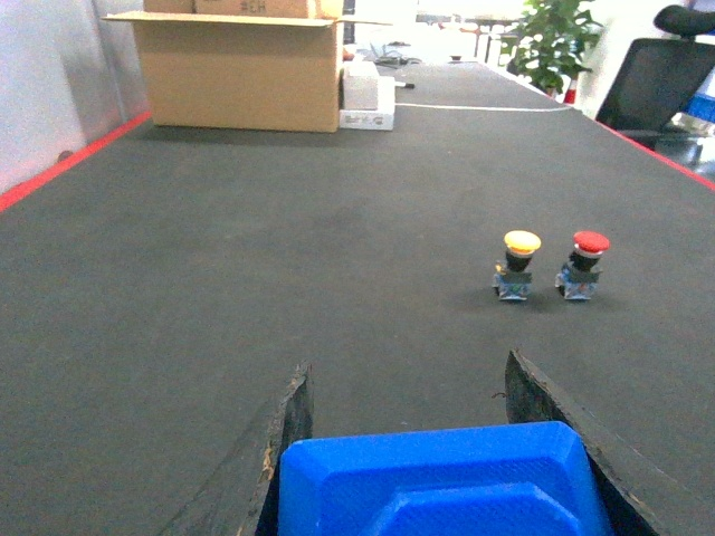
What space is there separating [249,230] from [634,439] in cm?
54.4

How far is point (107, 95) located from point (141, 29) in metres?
0.183

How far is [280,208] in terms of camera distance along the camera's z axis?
2.463ft

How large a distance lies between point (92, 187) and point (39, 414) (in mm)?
544

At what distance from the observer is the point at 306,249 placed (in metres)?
0.635

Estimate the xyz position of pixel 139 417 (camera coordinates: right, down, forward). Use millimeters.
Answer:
(-195, 118, 385)

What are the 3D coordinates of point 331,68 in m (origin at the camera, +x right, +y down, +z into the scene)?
(-0.082, -0.486, 1.036)

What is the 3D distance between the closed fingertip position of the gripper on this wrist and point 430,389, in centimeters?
33.4

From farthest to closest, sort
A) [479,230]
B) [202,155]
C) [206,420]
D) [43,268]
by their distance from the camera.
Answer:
[202,155] → [479,230] → [43,268] → [206,420]

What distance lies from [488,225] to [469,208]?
0.223 ft

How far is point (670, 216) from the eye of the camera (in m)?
0.788

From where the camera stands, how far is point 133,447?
360mm

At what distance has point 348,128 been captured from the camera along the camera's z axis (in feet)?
3.814

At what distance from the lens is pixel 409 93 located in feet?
5.189

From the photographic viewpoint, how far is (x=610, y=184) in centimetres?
90.7

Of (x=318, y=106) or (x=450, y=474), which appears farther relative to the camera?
(x=318, y=106)

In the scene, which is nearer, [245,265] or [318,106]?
[245,265]

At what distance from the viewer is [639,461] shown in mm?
67

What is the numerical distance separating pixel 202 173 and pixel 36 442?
61.0cm

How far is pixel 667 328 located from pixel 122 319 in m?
0.609

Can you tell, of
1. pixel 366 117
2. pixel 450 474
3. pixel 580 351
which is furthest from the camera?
pixel 366 117

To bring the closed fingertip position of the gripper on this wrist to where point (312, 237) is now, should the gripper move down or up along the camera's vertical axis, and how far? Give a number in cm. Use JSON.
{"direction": "up", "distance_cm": 8.5}

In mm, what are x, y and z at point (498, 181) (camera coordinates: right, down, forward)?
(261, -195, 894)

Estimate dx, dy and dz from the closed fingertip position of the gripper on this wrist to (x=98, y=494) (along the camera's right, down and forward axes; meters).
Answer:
(-0.204, 0.134, 0.227)

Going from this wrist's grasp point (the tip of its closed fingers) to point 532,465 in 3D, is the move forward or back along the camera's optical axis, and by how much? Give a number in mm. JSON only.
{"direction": "back", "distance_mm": 29}

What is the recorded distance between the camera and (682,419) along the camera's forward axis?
40.1cm

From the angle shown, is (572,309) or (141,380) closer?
(141,380)
